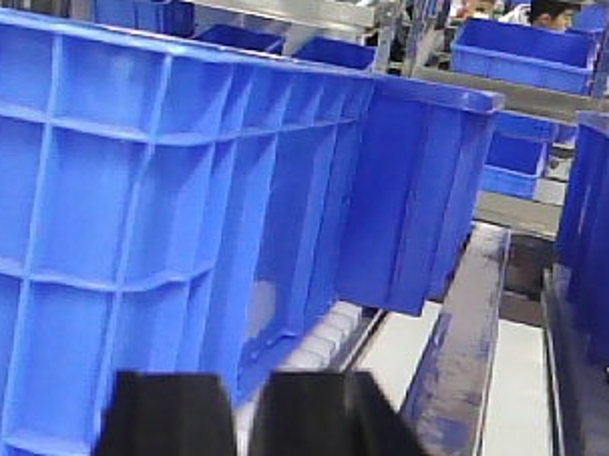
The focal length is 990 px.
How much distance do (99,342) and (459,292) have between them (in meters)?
0.47

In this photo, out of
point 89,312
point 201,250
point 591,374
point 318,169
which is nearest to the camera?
point 89,312

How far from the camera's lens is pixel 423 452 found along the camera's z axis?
0.10m

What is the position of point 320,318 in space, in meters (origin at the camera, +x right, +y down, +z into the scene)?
(0.010, 0.060, 0.662)

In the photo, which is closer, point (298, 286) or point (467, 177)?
point (298, 286)

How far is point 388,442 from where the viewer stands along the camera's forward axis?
102 mm

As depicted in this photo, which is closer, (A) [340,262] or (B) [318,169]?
(B) [318,169]

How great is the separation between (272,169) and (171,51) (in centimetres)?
16.1

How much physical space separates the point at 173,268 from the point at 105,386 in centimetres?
4.6

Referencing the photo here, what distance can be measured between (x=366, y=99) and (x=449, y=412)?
0.25m

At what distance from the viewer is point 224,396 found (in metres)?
0.11

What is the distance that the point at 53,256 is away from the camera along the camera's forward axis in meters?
0.31

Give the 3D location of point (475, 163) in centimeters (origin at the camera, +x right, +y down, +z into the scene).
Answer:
(13.5, -5.1, 79.9)

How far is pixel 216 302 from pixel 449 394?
6.15 inches

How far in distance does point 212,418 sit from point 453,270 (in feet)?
2.36

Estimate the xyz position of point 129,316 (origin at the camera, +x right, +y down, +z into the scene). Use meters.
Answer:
(-0.057, 0.029, 0.322)

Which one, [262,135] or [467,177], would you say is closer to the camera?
[262,135]

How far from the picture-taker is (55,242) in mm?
308

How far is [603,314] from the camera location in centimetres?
72.2

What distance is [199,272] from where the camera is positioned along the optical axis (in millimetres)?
349

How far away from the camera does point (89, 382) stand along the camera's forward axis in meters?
0.32

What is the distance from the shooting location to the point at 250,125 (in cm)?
38.6

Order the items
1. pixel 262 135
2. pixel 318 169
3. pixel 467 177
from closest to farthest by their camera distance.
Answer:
pixel 262 135, pixel 318 169, pixel 467 177
